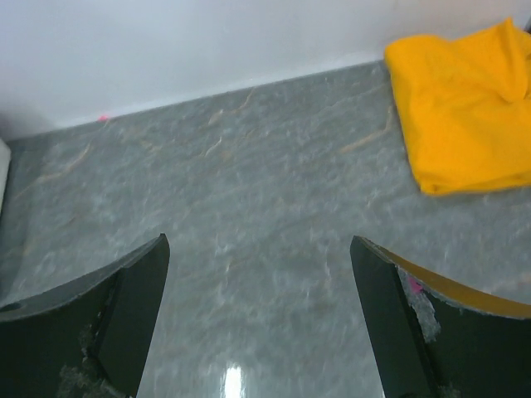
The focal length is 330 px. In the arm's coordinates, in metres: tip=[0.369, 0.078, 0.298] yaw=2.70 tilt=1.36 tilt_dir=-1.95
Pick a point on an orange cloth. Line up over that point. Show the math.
Orange cloth: pixel (461, 90)
Where the gripper would land: (324, 323)
Gap right in the picture ≈ 0.215 m
Gap up in the picture ≈ 0.278 m
Picture right, in the arm's axes = (cos(yaw), sin(yaw)) = (cos(2.70), sin(2.70)) = (-0.904, 0.427)
Picture up, in the arm's axes = (-sin(yaw), cos(yaw)) = (-0.427, -0.904)
Move = gap right * picture right + gap up * picture up = 0.215 * (-0.904, 0.427) + 0.278 * (-0.427, -0.904) = (-0.313, -0.160) m
New position = tip + move = (0.369, 0.078) + (-0.313, -0.160) = (0.056, -0.082) m
Distance to move = sqrt((-0.313)^2 + (-0.160)^2) = 0.352 m
Already lined up (within 0.02 m)? 0.352 >= 0.02, so no
